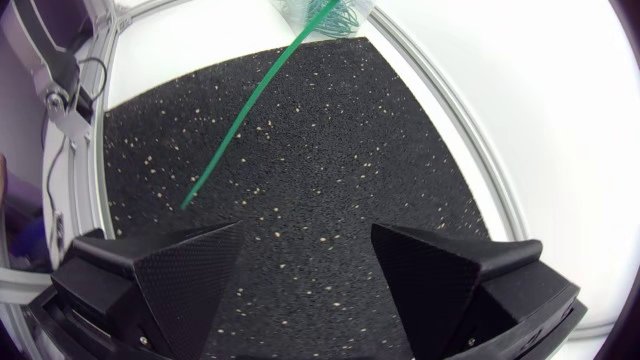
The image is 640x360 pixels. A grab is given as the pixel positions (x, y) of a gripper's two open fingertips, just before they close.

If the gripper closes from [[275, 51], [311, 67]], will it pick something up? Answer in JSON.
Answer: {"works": true}

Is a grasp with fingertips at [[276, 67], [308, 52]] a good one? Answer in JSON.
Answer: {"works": false, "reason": "off_balance"}

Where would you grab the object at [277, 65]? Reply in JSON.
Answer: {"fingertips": [[245, 38], [305, 59]]}

